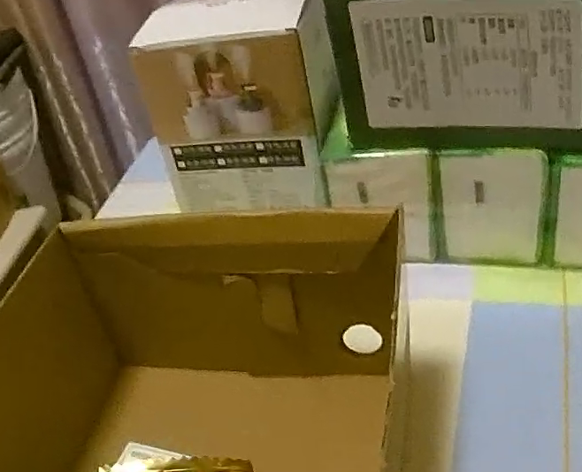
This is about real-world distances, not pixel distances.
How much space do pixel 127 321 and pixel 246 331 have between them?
0.084m

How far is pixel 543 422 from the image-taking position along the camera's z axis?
1.251 feet

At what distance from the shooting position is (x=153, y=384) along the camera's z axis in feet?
1.484

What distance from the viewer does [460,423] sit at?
39.1 cm

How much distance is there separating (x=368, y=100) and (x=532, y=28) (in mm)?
126

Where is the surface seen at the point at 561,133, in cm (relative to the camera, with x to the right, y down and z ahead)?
(18.9, -7.7, 43.4)

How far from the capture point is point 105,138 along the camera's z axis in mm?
1708

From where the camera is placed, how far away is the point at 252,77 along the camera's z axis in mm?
492

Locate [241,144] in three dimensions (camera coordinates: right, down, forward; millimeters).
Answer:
(-38, -74, 531)

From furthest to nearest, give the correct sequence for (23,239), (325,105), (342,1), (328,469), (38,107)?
(38,107) → (23,239) → (325,105) → (342,1) → (328,469)

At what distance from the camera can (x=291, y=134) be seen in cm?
51.7

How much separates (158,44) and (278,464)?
32.1 centimetres

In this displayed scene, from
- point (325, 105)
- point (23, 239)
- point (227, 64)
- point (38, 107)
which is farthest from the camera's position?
point (38, 107)

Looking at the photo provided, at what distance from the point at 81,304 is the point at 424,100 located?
0.269 meters

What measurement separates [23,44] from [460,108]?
52.92 inches

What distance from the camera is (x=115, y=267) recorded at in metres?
0.412

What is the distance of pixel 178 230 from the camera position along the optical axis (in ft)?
1.258

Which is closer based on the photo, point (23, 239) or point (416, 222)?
point (416, 222)

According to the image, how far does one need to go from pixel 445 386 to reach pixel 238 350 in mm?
139

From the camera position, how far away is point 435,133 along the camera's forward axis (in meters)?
0.457

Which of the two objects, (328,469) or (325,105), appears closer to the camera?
(328,469)

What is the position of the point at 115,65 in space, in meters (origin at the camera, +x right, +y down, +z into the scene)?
(-0.423, -0.443, 1.602)
